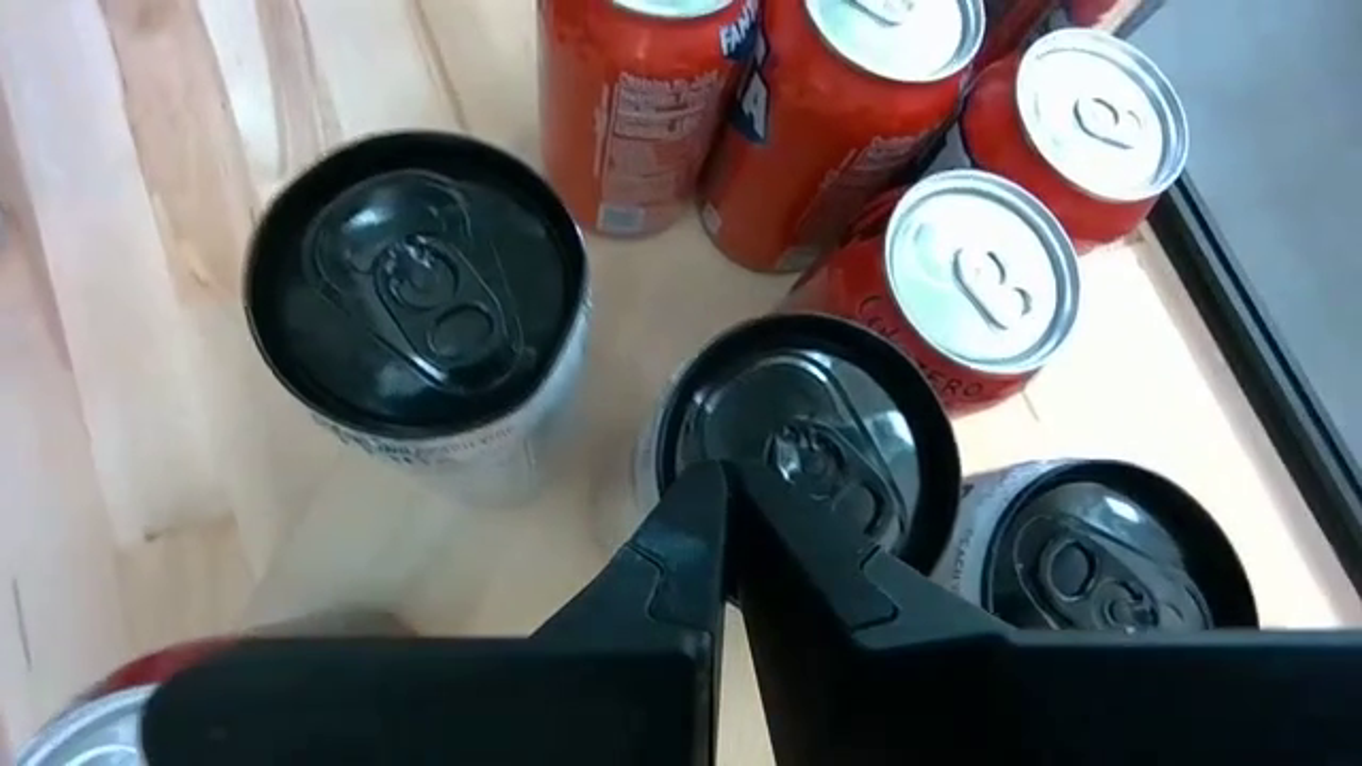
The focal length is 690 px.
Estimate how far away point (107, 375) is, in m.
0.285
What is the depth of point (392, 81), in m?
0.340
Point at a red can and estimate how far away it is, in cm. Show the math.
Pixel: (1071, 126)
Edges: (978, 80), (1171, 184)
Size in pixels = √((1171 − 978)² + (184 − 80)²) = 219 px
Physical size ≈ 6.0 cm
Depth = focal length × physical size ÷ size in pixels = 690 × 6.0 ÷ 219 = 18.9 cm
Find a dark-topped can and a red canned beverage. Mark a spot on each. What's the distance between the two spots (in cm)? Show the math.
Dark-topped can: pixel (418, 294), depth ≈ 11.4 cm
Red canned beverage: pixel (952, 269), depth ≈ 17.1 cm
Gap in the image plane ≈ 11.2 cm
Depth gap = 17.1 − 11.4 = 5.7 cm
Distance = √(gap in the image plane² + depth gap²) = √(11.2² + 5.7²) = 12.6 cm
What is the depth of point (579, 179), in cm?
25.2
